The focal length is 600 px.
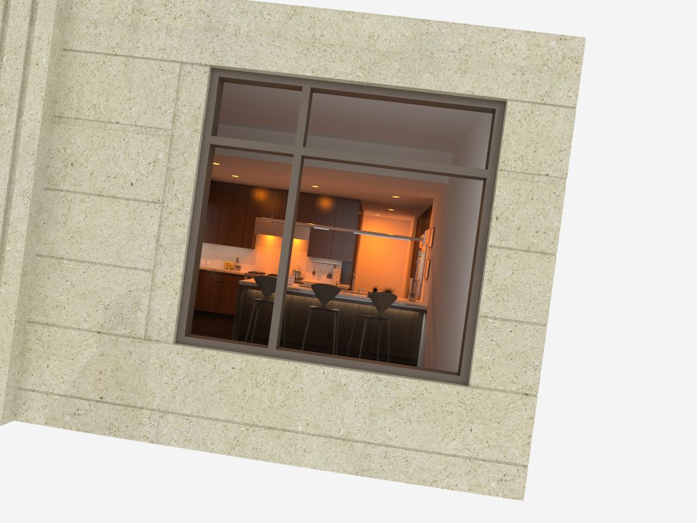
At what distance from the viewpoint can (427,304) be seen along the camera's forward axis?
28.3 feet

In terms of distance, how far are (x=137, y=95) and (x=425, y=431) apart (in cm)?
344

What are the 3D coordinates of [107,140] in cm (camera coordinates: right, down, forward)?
(-190, -95, 476)

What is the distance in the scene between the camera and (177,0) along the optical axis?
473 cm

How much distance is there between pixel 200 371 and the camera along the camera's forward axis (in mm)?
4692

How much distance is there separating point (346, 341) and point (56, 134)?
5.18m

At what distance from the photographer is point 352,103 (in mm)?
6109

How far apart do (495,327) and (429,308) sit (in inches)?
146

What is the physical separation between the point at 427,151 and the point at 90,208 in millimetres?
4589

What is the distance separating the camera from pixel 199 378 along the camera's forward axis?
469 cm

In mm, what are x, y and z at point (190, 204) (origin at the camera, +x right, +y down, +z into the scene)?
(-1241, -446, 4734)

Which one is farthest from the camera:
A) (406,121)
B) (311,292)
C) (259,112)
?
(311,292)

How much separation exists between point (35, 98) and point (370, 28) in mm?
2640

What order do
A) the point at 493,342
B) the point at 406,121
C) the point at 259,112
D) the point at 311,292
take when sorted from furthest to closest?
the point at 311,292 > the point at 259,112 > the point at 406,121 > the point at 493,342

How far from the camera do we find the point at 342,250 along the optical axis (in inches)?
456

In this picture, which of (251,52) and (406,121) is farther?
(406,121)

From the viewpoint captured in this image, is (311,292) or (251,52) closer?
(251,52)

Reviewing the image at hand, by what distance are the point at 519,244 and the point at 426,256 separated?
519 centimetres

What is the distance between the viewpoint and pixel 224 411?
4676 mm

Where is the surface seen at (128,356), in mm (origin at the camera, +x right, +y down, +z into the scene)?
(-1724, 746, 4740)

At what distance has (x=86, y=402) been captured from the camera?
477cm

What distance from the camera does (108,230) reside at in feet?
15.6

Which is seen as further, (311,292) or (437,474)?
(311,292)
